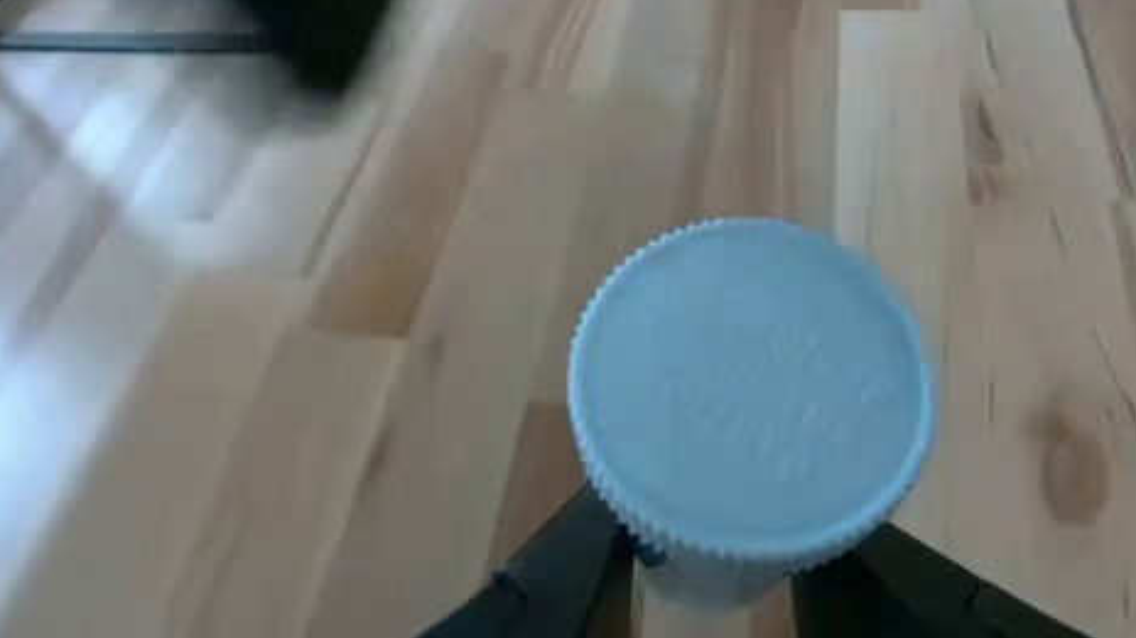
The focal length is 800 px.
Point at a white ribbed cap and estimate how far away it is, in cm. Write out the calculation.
Location: (752, 381)
Edges: (589, 476), (912, 314)
Apparent size = sqrt((912 - 589)^2 + (476 - 314)^2) = 361 px
True size ≈ 3.1 cm
Distance from the camera = focal length * true size / apparent size = 800 * 3.1 / 361 = 6.9 cm
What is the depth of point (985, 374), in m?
0.23
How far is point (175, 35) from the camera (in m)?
0.36
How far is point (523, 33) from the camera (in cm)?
33.7
